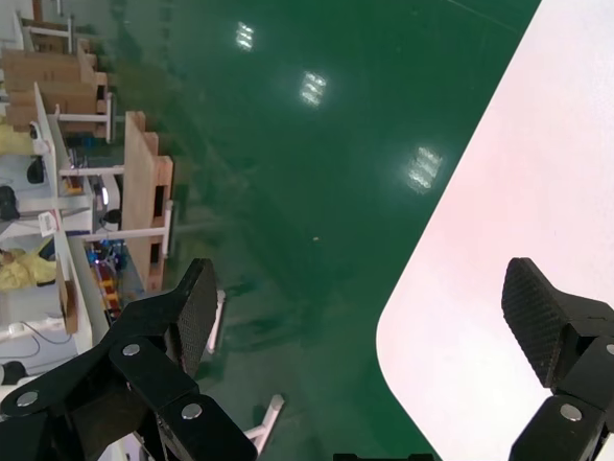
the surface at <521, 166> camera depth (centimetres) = 25.5
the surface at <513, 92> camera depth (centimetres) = 25.3
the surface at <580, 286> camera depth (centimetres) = 23.7
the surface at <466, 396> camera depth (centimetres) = 31.5
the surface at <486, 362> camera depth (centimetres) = 29.6
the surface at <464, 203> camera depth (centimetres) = 29.1
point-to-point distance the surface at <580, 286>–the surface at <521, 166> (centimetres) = 7.4
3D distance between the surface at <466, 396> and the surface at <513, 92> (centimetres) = 20.7
